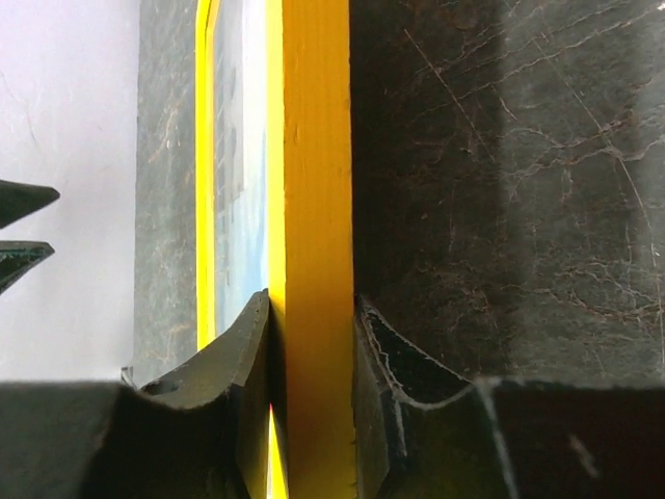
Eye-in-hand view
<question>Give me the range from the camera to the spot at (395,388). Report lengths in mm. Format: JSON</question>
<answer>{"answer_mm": 72}</answer>
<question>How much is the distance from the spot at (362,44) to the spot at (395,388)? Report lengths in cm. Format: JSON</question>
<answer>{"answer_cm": 23.4}</answer>
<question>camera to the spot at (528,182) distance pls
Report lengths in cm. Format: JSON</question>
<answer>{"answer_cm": 17.7}</answer>
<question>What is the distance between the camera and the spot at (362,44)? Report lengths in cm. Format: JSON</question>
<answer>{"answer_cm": 25.9}</answer>
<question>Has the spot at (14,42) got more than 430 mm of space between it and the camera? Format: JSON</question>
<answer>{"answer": true}</answer>
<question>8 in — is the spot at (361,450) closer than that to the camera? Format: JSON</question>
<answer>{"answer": true}</answer>
